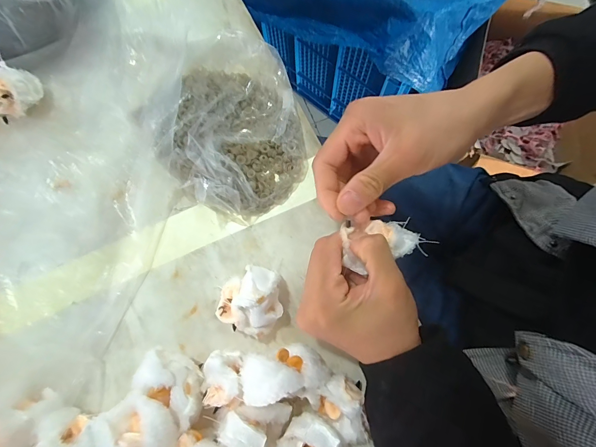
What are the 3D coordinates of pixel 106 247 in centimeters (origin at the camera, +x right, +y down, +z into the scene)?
(-19.2, 2.4, 31.6)

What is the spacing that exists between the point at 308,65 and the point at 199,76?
0.71 meters

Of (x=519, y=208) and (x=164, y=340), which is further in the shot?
(x=519, y=208)

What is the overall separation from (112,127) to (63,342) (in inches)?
8.82

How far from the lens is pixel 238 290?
10.48 inches

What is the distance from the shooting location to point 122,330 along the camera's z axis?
302 millimetres

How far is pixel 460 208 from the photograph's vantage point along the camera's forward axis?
1.455 feet

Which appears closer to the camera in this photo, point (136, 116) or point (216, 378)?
point (216, 378)

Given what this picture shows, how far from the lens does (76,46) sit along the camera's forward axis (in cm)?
36.9

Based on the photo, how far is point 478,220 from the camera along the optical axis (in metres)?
0.43

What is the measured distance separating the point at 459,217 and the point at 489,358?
18.0cm

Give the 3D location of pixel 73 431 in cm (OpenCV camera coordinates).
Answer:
(-18.9, 17.5, 26.4)

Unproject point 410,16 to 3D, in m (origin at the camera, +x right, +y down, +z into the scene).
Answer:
(0.216, -0.398, 0.606)

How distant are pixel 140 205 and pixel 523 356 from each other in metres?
0.39

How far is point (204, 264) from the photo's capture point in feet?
1.02

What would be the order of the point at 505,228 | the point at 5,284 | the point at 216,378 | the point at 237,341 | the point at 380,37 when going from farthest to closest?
1. the point at 380,37
2. the point at 505,228
3. the point at 5,284
4. the point at 237,341
5. the point at 216,378

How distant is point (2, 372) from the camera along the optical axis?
0.29m

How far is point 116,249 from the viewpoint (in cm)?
31.5

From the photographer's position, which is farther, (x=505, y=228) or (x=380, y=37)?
(x=380, y=37)

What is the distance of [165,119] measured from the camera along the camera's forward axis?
0.33m

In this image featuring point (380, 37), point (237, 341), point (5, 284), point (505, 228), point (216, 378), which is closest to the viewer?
point (216, 378)

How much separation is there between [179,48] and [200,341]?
328 mm

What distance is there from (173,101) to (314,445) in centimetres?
34.2
